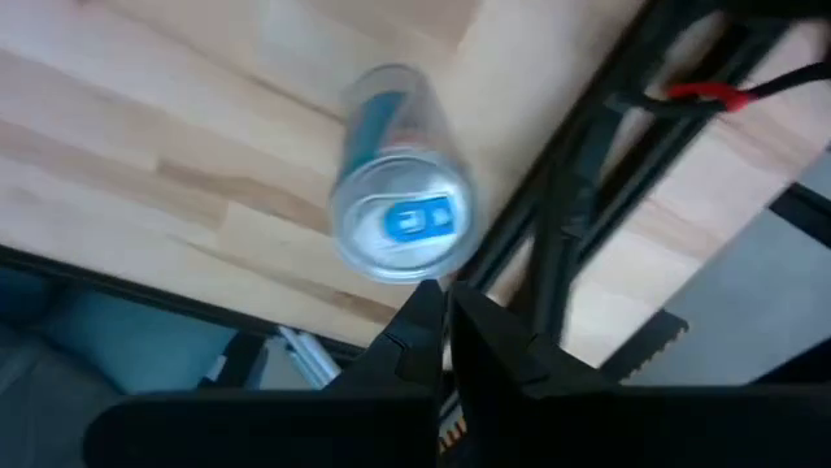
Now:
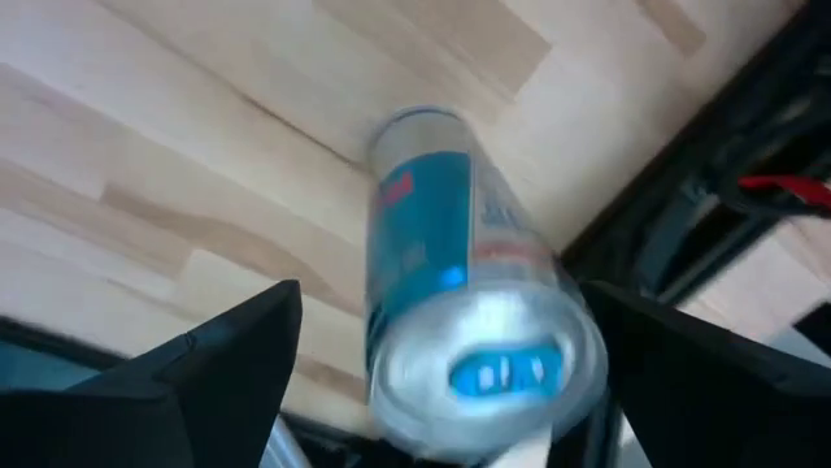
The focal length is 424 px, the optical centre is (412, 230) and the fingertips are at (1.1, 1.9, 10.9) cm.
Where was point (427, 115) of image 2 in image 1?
[386, 70]
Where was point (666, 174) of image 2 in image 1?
[594, 93]
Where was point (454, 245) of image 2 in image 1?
[378, 140]
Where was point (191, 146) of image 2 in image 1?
[215, 120]
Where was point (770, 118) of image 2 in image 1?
[677, 31]
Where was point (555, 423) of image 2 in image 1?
[464, 257]
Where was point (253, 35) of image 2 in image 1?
[253, 28]
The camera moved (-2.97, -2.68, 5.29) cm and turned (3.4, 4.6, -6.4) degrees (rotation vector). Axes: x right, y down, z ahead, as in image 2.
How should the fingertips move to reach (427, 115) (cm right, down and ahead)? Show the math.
Match in image 1: (386, 70)
Lens distortion: small
With the camera's turn undone = (386, 70) rotated by (-3.4, -4.6, 6.4) degrees = (369, 93)
Shift in x = 369 − 427 = -58 px
Pixels from centre = 369 − 412 = -43 px
Depth = (focal length × move right − pixels from centre × move ahead) / shift = (424 × (-2.97) − (-43) × 5.29) / (-58) = (-1259.28 − (-227.47)) / (-58) = -1031.81 / (-58) = 17.8 cm
Right of the camera = (x − centre x) × depth / focal length = (427 − 412) × 17.8 / 424 = 0.6 cm
Down from the camera = (y − centre y) × depth / focal length = (115 − 230) × 17.8 / 424 = -4.8 cm
From the fingertips = (right, down, depth) − fingertips = (0.6, -4.8, 17.8) − (1.1, 1.9, 10.9) = (-0.5, -6.7, 6.9) cm
Would the fingertips close on that exact spot? no
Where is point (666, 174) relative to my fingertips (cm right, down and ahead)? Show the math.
Match in image 1: (594, 93)
Lens distortion: small
With the camera's turn undone = (594, 93) rotated by (-3.4, -4.6, 6.4) degrees = (564, 142)
Shift in x = 564 − 666 = -102 px
Pixels from centre = 564 − 412 = 152 px
Depth = (focal length × move right − pixels from centre × move ahead) / shift = (424 × (-2.97) − 152 × 5.29) / (-102) = (-1259.28 − 804.08) / (-102) = -2063.36 / (-102) = 20.2 cm
Right of the camera ≈ 12.3 cm
Down from the camera ≈ -2.7 cm
From the fingertips = (right, down, depth) − fingertips = (12.3, -2.7, 20.2) − (1.1, 1.9, 10.9) = (11.2, -4.6, 9.3) cm
Would the fingertips close on that exact spot? no
